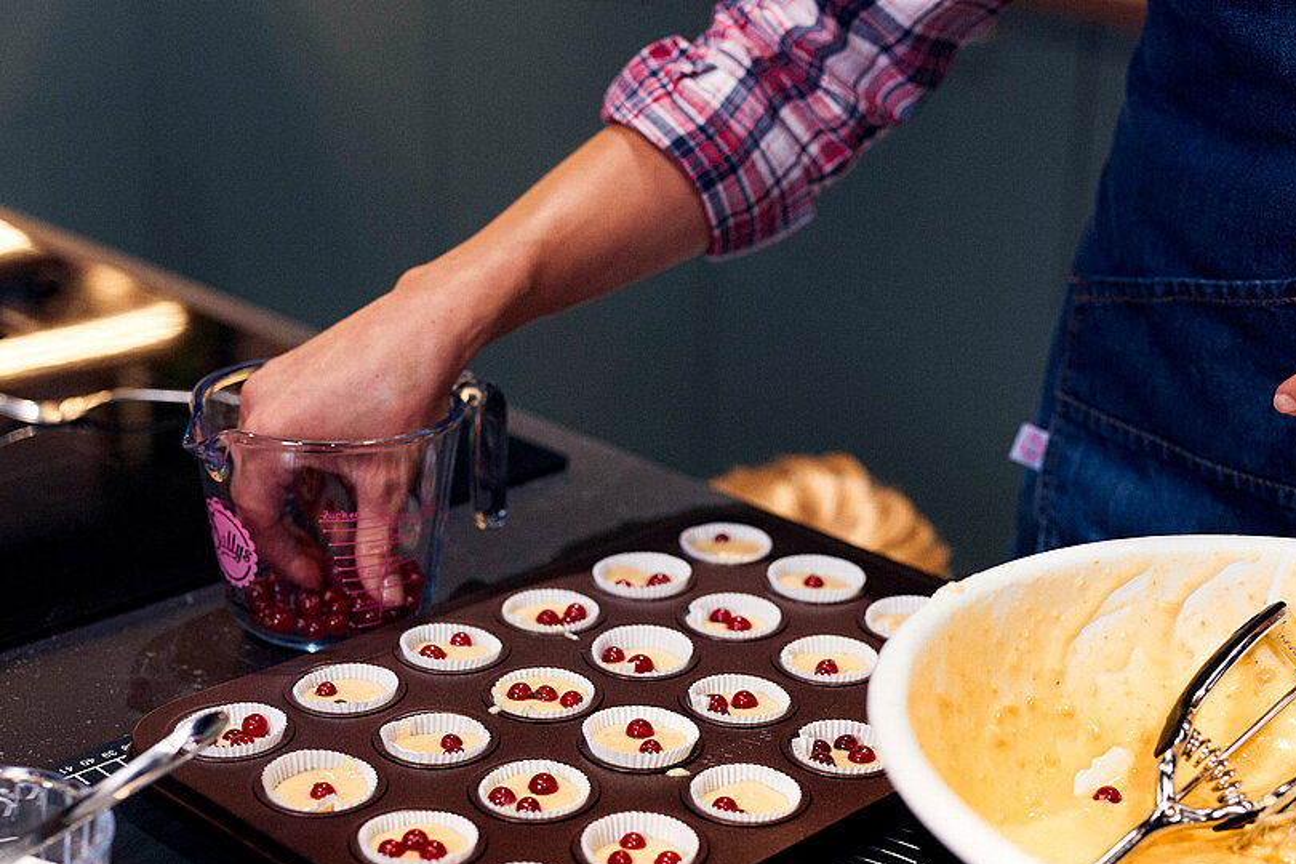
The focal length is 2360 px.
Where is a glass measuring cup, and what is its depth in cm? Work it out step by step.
Pixel: (336, 512)
Edge pixels: (212, 535), (503, 484)
Size in the image = sqrt((503 - 212)^2 + (535 - 484)^2) = 295 px
True size ≈ 14.6 cm
Depth = focal length * true size / size in the image = 2360 * 14.6 / 295 = 116.8 cm
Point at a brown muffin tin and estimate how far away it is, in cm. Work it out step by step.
Pixel: (562, 744)
Edge pixels: (184, 808), (933, 584)
Size in the image = sqrt((933 - 184)^2 + (808 - 584)^2) = 782 px
True size ≈ 34.3 cm
Depth = focal length * true size / size in the image = 2360 * 34.3 / 782 = 103.5 cm
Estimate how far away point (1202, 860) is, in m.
0.965
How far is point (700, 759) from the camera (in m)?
1.074
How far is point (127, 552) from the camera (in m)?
1.252
